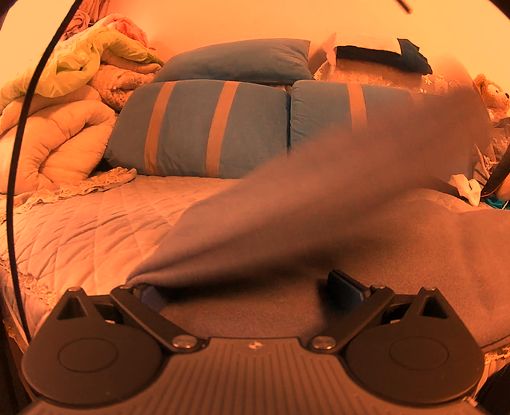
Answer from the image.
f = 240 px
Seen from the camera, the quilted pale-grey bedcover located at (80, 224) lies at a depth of 0.246 m.
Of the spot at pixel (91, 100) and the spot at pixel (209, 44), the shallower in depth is the spot at pixel (91, 100).
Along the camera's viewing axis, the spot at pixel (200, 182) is 0.585 m out.
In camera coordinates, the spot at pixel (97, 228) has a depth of 0.235 m.
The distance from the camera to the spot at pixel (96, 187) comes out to 0.477 m.
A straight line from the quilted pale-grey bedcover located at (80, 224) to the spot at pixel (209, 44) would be 0.949 m long.
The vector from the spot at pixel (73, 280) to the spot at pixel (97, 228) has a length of 0.106 m.
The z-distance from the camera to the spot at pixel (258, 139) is 0.612 m.
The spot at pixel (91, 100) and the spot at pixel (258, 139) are 0.554 m apart.
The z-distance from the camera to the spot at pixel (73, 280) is 0.144 m.
